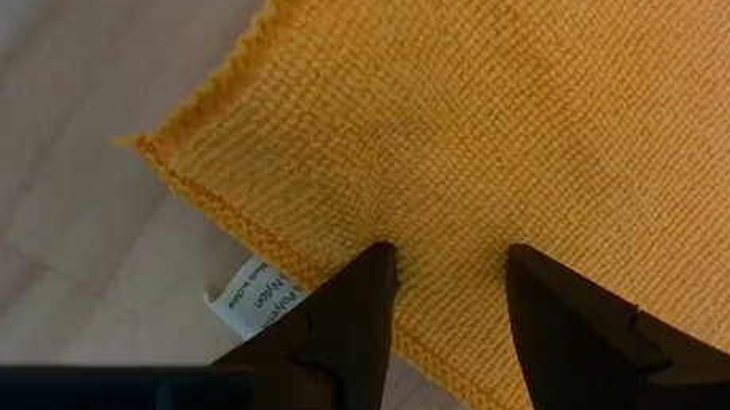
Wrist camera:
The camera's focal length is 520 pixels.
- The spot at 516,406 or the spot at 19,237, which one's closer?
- The spot at 19,237
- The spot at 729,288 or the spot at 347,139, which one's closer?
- The spot at 347,139
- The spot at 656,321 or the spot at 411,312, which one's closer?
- The spot at 656,321
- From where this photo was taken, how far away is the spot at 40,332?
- Approx. 10.0 cm
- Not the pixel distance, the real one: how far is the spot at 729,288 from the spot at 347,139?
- Approx. 10.0 cm
